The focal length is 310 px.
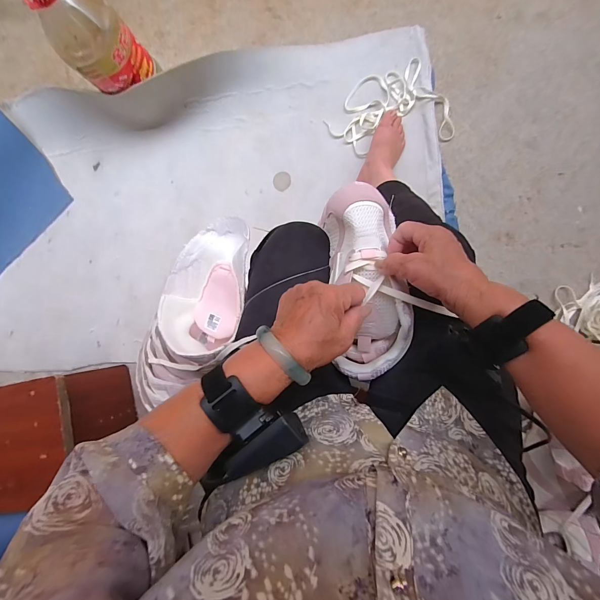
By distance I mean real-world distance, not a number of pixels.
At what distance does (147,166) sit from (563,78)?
1018 millimetres

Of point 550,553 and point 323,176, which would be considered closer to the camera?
point 550,553

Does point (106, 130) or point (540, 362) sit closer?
point (540, 362)

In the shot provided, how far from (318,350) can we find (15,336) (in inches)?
42.90

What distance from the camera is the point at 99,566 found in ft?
0.636

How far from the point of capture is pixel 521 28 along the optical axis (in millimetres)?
705

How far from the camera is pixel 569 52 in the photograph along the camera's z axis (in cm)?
68.0

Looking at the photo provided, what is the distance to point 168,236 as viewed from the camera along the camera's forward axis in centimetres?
83.7

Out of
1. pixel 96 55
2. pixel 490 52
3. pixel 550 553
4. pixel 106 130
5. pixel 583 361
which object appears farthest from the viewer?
pixel 106 130

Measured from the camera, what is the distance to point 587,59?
0.673 metres

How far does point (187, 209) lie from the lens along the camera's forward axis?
0.837 meters

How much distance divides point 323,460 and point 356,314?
134 millimetres

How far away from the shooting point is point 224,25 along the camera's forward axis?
0.826 meters

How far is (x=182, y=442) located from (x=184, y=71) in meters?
0.880

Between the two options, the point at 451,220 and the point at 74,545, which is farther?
the point at 451,220

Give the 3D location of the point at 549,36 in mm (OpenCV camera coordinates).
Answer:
(553, -585, 693)

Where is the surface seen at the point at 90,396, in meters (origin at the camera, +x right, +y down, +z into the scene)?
(-0.481, 0.223, 0.719)

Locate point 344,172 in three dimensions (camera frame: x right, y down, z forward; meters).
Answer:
(0.108, -0.307, 0.754)

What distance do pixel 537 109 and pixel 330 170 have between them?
0.473m

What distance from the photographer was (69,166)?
0.899 meters

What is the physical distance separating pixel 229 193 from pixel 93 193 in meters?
0.410

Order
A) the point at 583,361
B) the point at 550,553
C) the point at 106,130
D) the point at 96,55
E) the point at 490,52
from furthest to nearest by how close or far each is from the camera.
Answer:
the point at 106,130, the point at 490,52, the point at 96,55, the point at 583,361, the point at 550,553

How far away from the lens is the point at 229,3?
2.702ft
